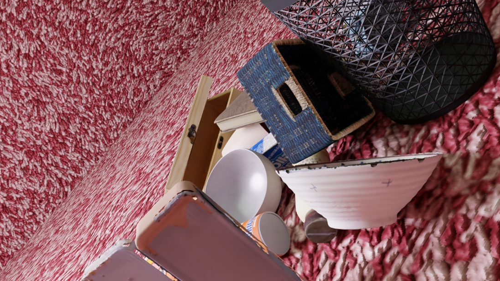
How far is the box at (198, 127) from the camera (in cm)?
87.9
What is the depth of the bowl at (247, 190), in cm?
67.4
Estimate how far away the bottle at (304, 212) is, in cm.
56.6
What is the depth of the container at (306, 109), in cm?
58.6
